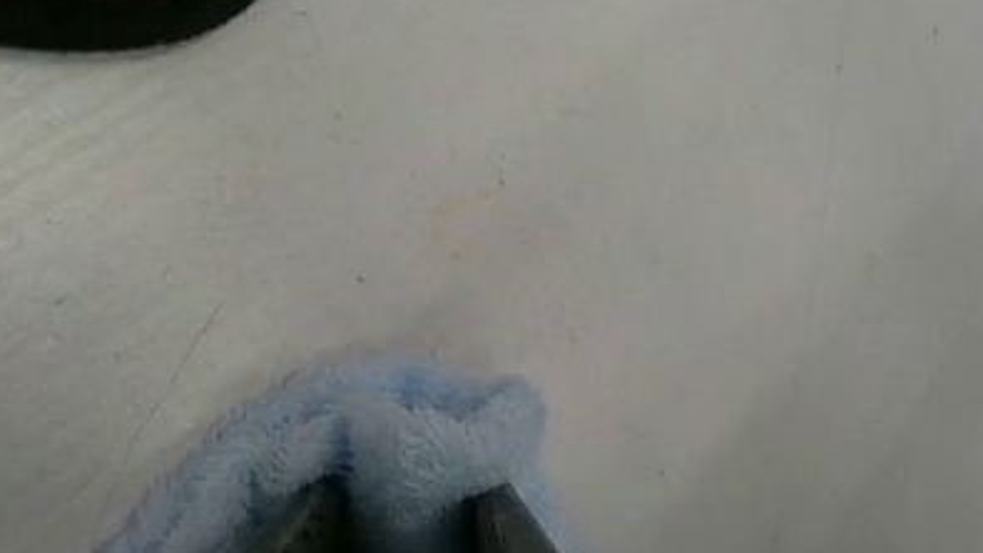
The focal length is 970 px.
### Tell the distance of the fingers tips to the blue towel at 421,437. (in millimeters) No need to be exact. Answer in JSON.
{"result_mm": 11}

